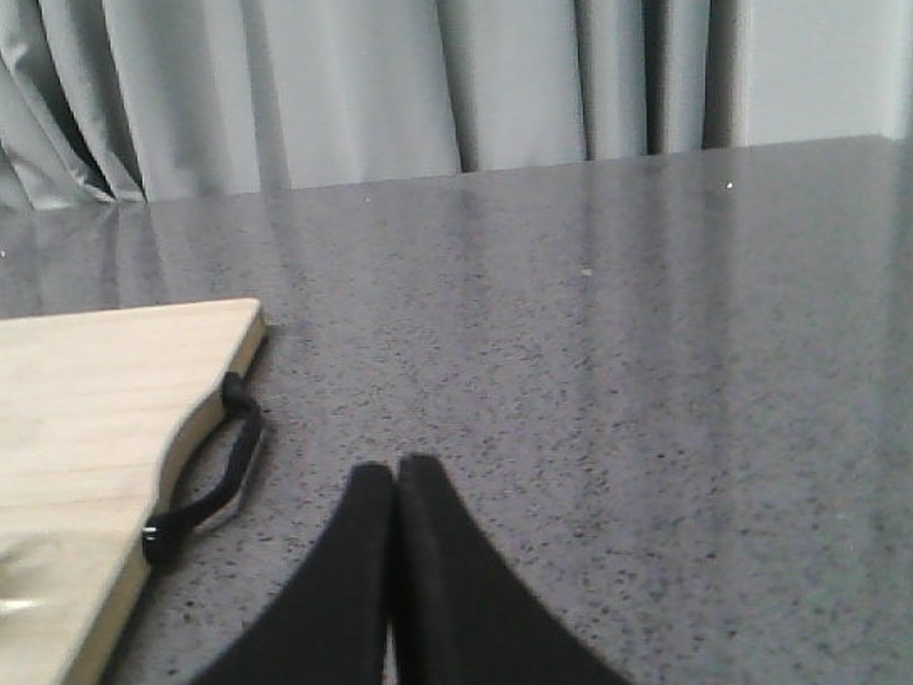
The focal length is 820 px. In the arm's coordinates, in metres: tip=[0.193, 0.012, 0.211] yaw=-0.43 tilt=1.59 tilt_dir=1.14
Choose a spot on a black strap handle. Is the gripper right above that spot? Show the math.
Black strap handle: at (168, 530)
Spot straight below the gripper: below the picture
Error right in the picture ≈ -0.087 m
Error up in the picture ≈ 0.126 m
Picture right, in the arm's axes = (cos(yaw), sin(yaw)) = (cos(-0.43), sin(-0.43)) = (0.909, -0.417)
Picture up, in the arm's axes = (-sin(yaw), cos(yaw)) = (0.417, 0.909)
Move = error right * picture right + error up * picture up = -0.087 * (0.909, -0.417) + 0.126 * (0.417, 0.909) = (-0.027, 0.151) m
New position = tip + move = (0.193, 0.012) + (-0.027, 0.151) = (0.166, 0.163) m
Length of the move = sqrt((-0.027)^2 + 0.151^2) = 0.153 m
Lined up (within 0.02 m)? 0.153 >= 0.02, so no
